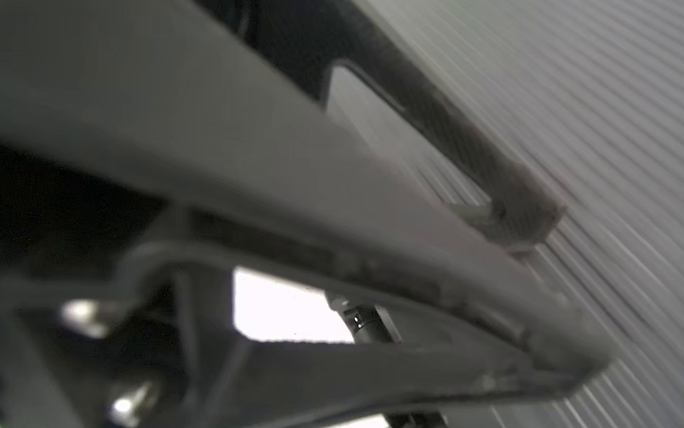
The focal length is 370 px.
Could you estimate how far the spot at (421, 98) is from the camera?
=> 8.0 cm
Estimate how far from the lens the spot at (417, 64) is.
=> 7.9 cm
i need the depth for the spot at (329, 80)
=> 8.8 cm
Depth to the spot at (338, 350), please.
=> 6.9 cm
I need the actual distance from the spot at (417, 64) to the spot at (329, 80), not the on-screen one.
=> 2.1 cm
How much is the distance from the spot at (338, 350) to the spot at (421, 98)?
=> 5.2 cm
